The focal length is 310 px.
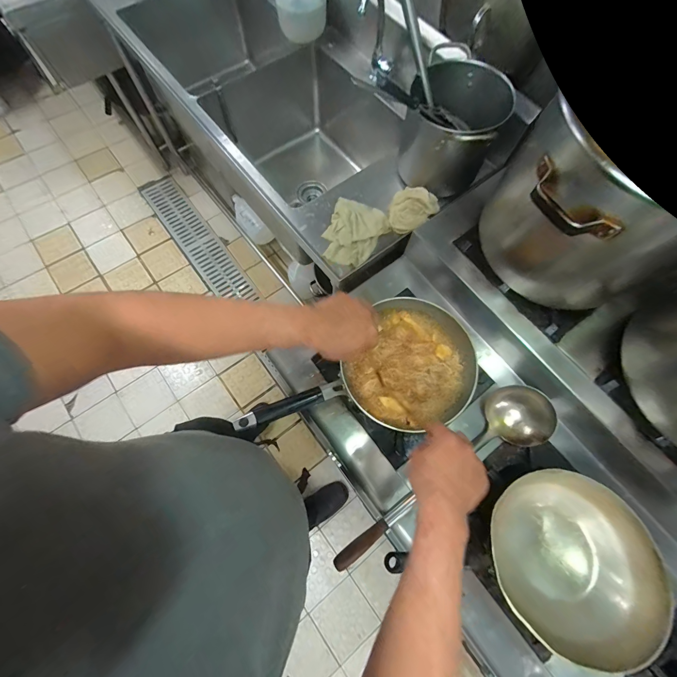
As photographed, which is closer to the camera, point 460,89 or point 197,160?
point 460,89

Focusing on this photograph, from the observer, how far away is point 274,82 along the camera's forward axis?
123.1 centimetres

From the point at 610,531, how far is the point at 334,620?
1.25 metres

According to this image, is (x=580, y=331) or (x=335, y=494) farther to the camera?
(x=335, y=494)

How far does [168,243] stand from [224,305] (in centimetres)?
205.1

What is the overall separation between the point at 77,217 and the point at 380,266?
2.39 metres

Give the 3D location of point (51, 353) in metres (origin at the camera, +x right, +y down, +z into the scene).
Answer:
(-0.265, 0.014, 0.290)

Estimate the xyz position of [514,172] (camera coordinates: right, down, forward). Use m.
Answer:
(0.354, -0.333, 0.631)

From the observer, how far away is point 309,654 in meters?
1.33

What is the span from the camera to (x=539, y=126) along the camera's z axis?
57.1 cm

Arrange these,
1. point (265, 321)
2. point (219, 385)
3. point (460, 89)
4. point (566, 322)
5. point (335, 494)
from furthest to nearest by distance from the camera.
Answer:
1. point (219, 385)
2. point (335, 494)
3. point (460, 89)
4. point (566, 322)
5. point (265, 321)

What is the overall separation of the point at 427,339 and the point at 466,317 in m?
0.19

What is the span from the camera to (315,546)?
1.45 meters

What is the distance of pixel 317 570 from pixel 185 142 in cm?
264.6

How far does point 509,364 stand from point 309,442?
106.6 cm

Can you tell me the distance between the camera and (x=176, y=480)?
0.28 meters

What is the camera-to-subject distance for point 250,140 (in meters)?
1.35

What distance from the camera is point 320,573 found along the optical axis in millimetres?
1422

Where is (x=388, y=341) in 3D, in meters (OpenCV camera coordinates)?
(0.118, 0.006, 0.736)

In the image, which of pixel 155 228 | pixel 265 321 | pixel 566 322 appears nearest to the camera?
pixel 265 321

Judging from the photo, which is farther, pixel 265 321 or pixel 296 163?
pixel 296 163

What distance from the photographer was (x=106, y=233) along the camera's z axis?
2.22m

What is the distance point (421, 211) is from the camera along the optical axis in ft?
2.75
